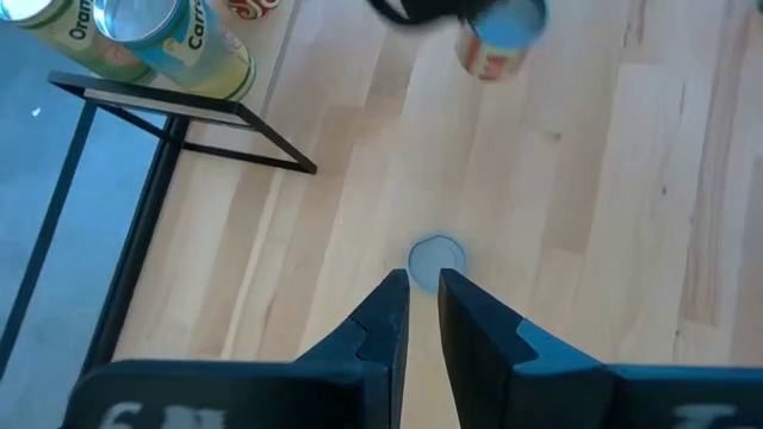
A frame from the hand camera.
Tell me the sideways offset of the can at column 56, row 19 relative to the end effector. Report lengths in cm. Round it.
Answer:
Left: 26 cm
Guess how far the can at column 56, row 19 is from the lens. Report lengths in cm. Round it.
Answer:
28 cm
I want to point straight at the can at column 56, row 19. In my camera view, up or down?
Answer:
Up
